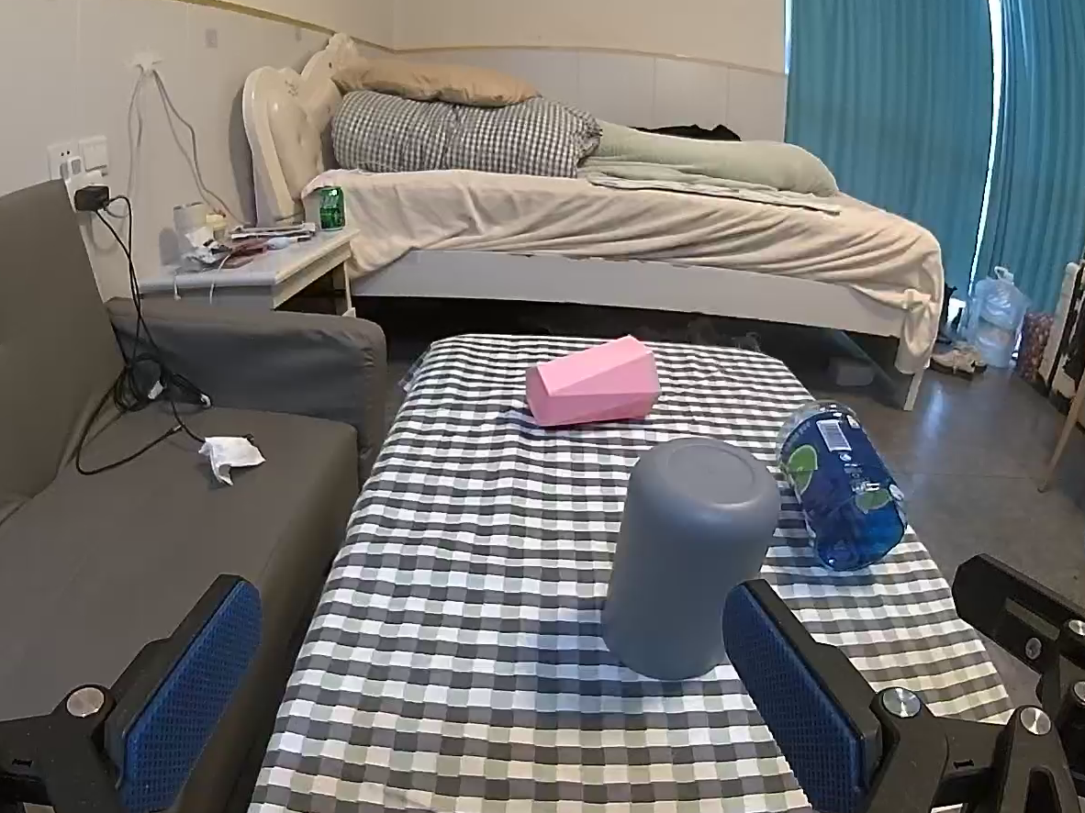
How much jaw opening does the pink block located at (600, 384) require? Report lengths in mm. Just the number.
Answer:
57
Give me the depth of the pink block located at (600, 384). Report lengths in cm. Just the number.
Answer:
43.0
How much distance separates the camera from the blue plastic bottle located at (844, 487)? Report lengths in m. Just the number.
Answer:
0.280
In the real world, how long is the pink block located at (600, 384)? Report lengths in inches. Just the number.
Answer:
4.2
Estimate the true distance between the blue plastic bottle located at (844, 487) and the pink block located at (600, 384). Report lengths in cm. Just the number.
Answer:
20.4
